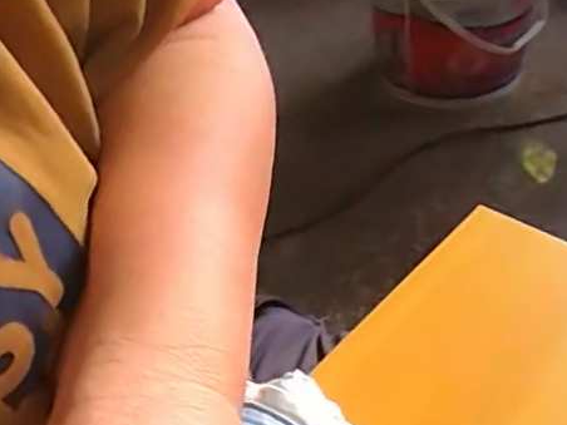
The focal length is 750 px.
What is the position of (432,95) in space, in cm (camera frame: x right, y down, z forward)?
(27.9, -21.7, 140.0)

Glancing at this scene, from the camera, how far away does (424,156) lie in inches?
49.00

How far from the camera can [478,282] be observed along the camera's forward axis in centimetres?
32.4

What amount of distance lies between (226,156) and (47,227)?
0.199 feet

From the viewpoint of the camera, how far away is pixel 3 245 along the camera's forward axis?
7.32 inches

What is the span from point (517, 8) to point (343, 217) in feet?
1.459

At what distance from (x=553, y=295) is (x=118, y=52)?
19.9cm

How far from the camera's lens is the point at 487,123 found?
1314mm

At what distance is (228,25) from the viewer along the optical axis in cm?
28.9

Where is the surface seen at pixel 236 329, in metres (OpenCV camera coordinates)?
(-0.012, 0.030, 0.195)

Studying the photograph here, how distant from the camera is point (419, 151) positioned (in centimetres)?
126.8

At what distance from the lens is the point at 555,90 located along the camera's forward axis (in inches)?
55.48

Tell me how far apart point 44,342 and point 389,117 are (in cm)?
124.5

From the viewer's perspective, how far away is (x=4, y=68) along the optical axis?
7.38 inches

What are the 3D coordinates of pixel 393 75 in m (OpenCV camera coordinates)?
(0.212, -0.262, 1.443)

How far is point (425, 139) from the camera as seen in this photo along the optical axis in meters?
1.295
